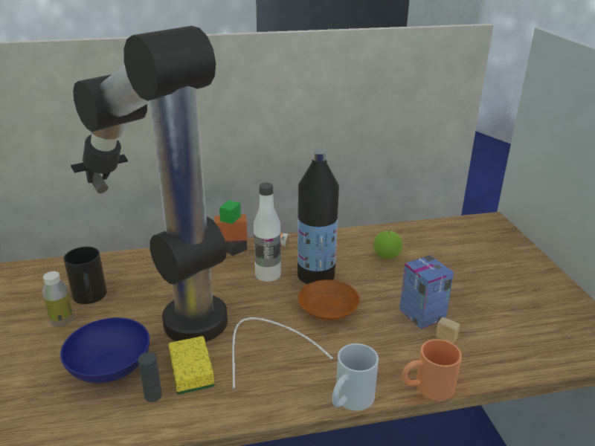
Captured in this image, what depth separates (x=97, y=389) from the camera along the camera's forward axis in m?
1.036

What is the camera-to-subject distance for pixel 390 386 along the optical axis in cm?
104.9

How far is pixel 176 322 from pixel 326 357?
0.304 meters

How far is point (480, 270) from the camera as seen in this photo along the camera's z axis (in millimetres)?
1372

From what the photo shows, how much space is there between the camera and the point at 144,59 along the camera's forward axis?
874 millimetres

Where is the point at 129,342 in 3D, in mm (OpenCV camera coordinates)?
(-329, 233, 1127)

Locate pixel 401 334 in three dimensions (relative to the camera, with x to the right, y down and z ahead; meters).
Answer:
(0.211, 0.227, 1.171)

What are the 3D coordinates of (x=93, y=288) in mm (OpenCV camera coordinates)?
(-439, 140, 1239)

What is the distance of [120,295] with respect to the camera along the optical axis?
1278 millimetres

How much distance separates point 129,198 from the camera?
1.631 metres

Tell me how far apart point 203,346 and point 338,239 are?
53.1cm

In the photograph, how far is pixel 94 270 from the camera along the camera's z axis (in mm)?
1224

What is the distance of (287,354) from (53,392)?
0.429m

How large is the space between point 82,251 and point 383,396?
0.713 meters

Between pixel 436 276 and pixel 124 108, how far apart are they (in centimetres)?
68.0

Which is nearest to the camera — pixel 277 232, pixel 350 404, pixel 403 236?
pixel 350 404

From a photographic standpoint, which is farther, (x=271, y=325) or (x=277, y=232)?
(x=277, y=232)

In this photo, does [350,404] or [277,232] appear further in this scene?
[277,232]

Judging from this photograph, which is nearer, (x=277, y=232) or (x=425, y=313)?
(x=425, y=313)

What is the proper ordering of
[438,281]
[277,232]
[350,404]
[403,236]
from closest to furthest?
[350,404], [438,281], [277,232], [403,236]

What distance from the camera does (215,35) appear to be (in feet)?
4.797

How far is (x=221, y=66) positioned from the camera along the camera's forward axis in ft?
4.932

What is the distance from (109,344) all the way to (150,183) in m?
0.607
